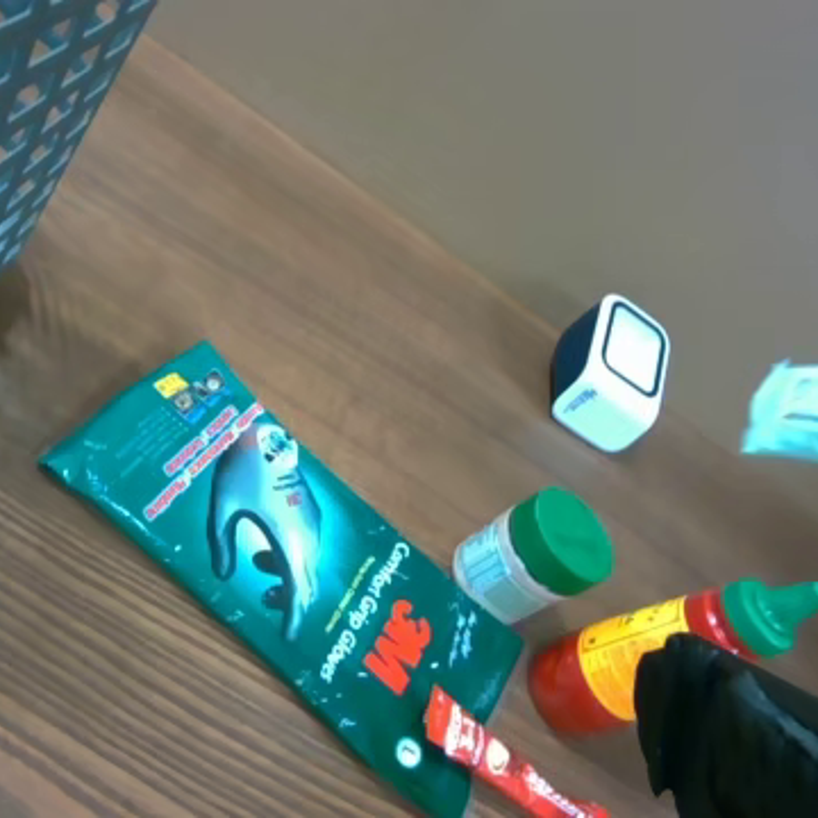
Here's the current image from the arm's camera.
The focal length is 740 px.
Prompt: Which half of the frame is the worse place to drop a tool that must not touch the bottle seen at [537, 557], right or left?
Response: right

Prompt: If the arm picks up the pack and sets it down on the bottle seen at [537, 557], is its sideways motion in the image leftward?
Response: no

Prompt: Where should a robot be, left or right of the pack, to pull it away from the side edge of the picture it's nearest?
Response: right

